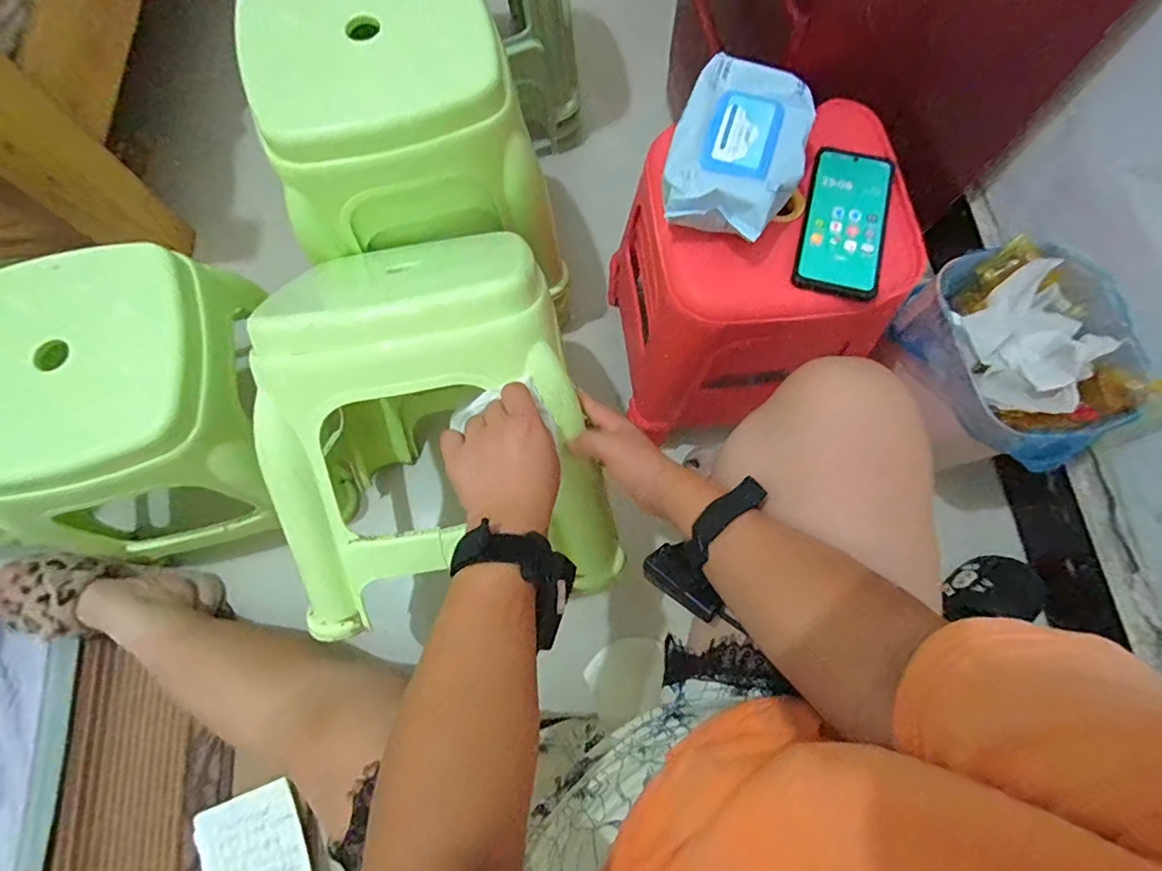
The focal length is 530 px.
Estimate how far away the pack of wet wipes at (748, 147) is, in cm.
51.1
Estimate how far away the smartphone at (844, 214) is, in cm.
51.7
